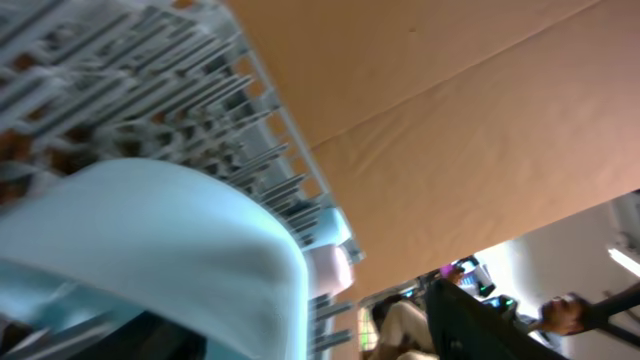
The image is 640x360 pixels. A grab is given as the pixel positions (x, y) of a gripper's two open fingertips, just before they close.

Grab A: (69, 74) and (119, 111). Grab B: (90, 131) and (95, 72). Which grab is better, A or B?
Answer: A

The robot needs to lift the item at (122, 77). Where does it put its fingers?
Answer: [[65, 76], [113, 120]]

